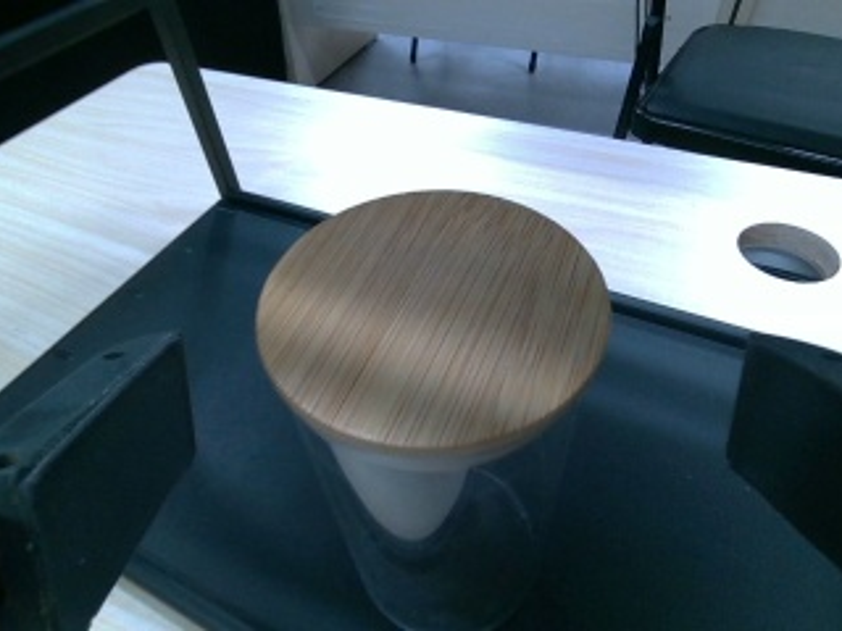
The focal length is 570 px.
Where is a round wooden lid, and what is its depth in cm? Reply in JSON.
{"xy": [432, 308], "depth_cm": 10.7}
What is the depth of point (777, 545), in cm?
19.3
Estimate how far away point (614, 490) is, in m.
0.210
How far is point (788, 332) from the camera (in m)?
0.271
